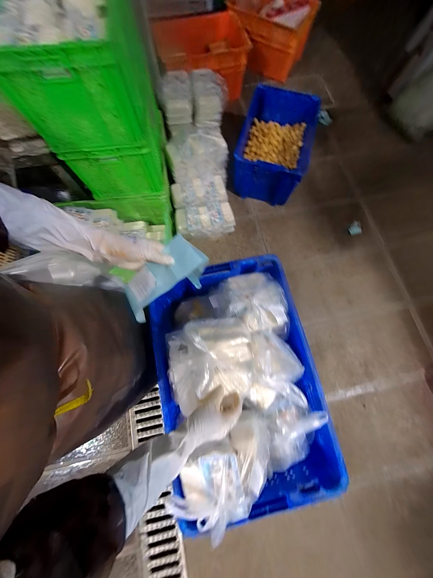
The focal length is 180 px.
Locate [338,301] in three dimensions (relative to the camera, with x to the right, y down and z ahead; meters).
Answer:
(0.780, 0.078, 1.181)

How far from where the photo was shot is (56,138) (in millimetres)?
719

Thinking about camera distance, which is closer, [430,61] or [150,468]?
[150,468]

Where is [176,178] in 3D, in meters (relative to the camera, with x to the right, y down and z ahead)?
(-0.254, -0.695, 1.163)

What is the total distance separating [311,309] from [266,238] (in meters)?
0.551

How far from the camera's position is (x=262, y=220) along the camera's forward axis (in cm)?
131.2

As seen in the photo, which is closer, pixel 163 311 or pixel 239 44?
pixel 163 311

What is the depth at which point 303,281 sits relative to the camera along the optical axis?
1.196 meters

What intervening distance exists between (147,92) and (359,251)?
158.6 centimetres

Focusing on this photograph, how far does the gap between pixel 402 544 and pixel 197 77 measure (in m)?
2.833

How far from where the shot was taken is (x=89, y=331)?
12.78 inches

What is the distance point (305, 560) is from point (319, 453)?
2.941ft

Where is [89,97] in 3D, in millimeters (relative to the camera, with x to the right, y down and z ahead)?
(-425, -642, 618)

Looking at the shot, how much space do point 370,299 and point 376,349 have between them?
1.017ft

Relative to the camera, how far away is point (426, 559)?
93.0 cm

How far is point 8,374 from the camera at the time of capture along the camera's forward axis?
134mm

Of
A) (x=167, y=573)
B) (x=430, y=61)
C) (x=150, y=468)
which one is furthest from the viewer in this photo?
(x=430, y=61)

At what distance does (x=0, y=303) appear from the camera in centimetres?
13.3

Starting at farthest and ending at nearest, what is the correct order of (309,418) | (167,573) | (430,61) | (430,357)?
(430,61)
(430,357)
(167,573)
(309,418)

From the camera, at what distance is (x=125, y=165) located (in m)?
0.856

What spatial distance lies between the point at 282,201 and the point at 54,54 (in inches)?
47.61

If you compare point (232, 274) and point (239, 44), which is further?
point (239, 44)

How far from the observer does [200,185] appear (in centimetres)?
114.7
